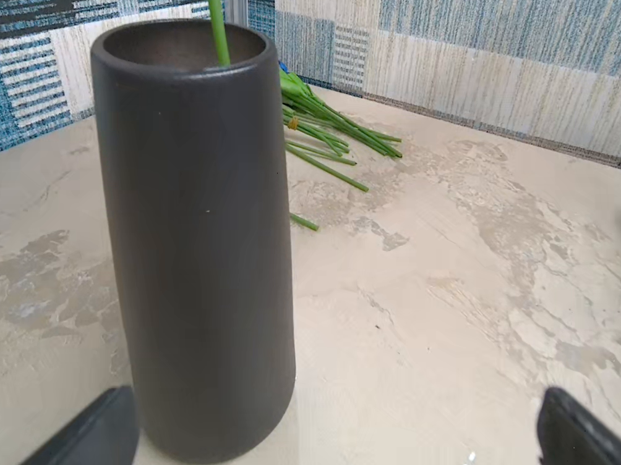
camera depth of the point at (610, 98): 0.558 meters.
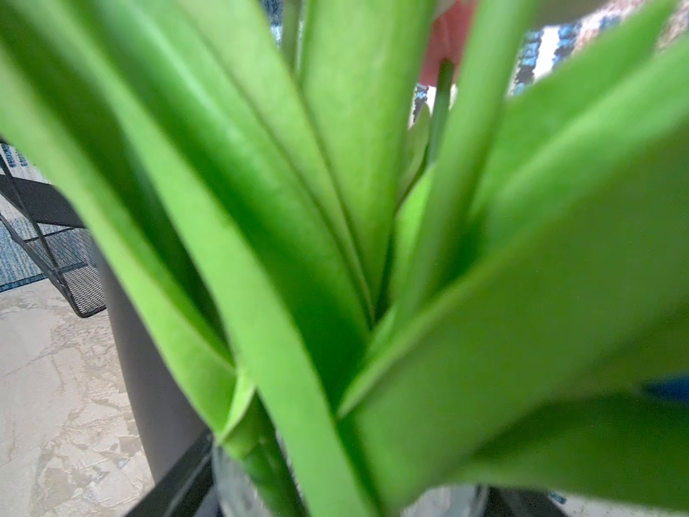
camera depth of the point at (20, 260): 0.567 meters.
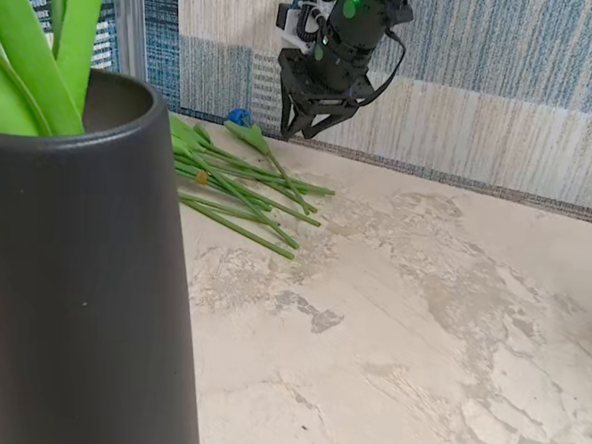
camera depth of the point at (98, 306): 0.165 meters.
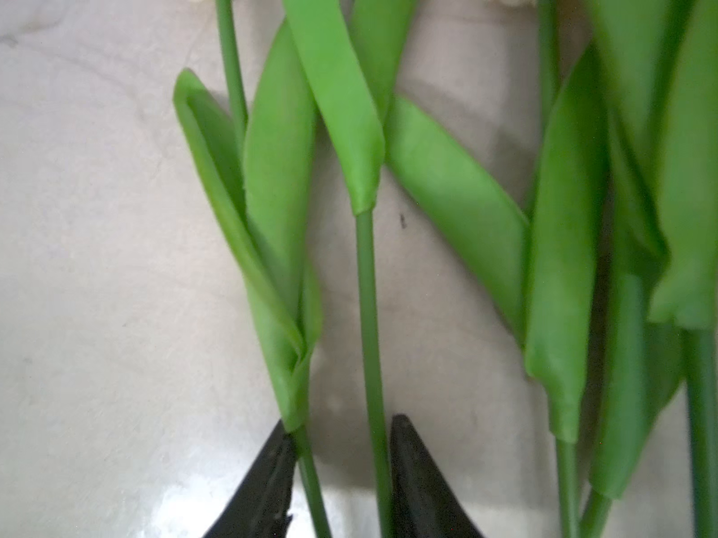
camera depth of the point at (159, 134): 0.101 meters.
